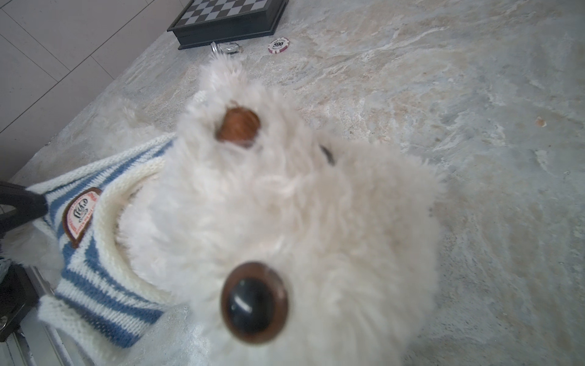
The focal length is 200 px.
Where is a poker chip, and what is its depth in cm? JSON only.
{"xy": [279, 44], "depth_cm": 37.6}
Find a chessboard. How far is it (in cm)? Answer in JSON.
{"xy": [210, 20], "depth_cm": 41.9}
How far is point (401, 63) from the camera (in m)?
0.280
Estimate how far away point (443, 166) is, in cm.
20.3
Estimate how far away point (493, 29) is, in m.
0.264
